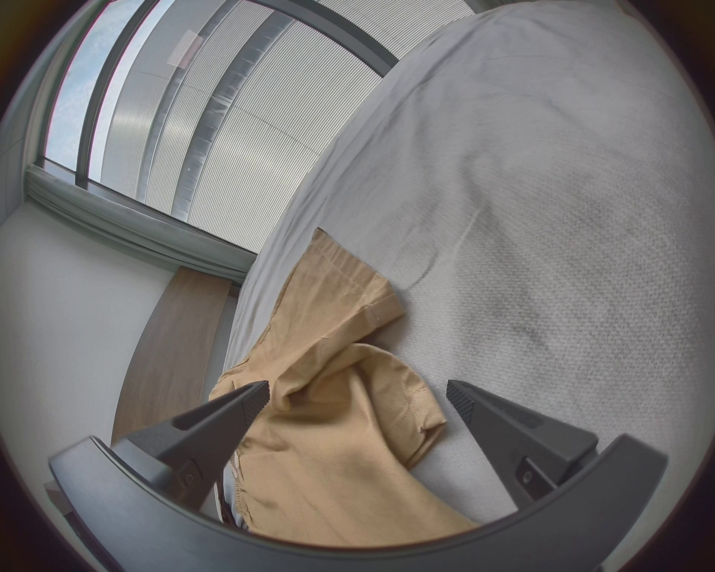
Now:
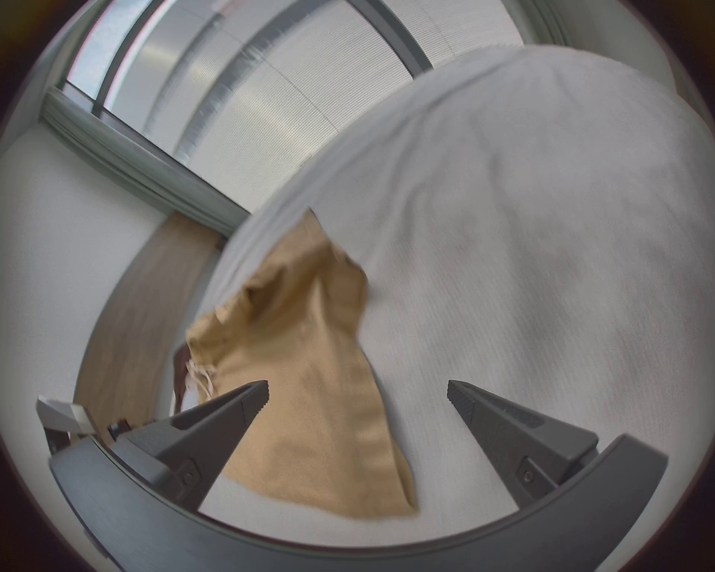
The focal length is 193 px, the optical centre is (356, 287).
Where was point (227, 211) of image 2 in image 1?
[233, 257]
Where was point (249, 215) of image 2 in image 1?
[257, 255]
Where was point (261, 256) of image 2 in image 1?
[275, 295]
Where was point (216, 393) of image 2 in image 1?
[254, 467]
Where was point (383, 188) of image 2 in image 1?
[410, 172]
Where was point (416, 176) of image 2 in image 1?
[450, 145]
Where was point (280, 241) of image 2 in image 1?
[292, 273]
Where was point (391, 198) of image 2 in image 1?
[429, 178]
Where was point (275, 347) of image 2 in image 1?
[317, 419]
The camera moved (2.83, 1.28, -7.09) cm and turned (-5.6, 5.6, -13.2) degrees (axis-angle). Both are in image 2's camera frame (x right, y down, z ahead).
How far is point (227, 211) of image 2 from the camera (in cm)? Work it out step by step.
Match in image 1: (233, 257)
Lens distortion: too large to triangulate
Depth by eye ~ 106.5 cm
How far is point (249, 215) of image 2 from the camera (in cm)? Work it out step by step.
Match in image 1: (257, 255)
Lens distortion: too large to triangulate
Depth by eye ~ 115.6 cm
